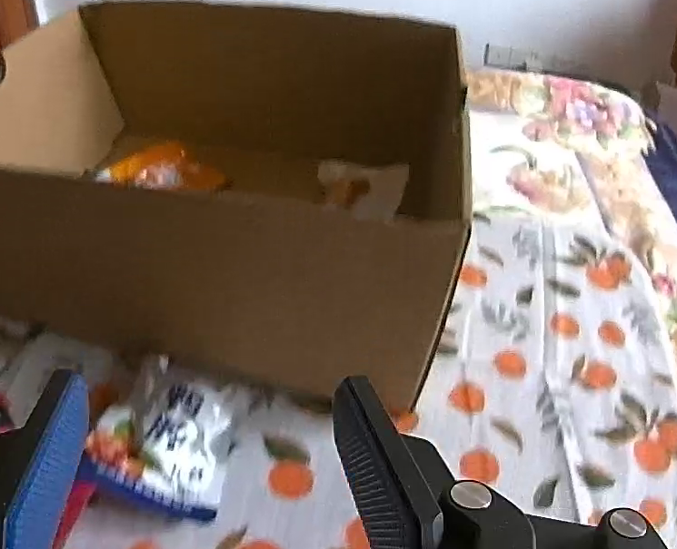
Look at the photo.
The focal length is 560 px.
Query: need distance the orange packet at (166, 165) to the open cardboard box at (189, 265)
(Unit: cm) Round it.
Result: Around 20cm.
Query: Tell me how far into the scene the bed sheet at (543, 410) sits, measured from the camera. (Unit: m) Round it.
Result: The camera is 0.28m from the bed sheet at (543, 410).
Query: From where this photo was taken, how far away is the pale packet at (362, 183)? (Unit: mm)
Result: The camera is 386mm from the pale packet at (362, 183).
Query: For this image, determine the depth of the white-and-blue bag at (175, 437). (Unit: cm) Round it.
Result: Roughly 24cm.
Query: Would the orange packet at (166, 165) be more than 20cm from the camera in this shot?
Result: yes
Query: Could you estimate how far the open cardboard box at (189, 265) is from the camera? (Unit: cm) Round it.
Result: Its depth is about 23cm.
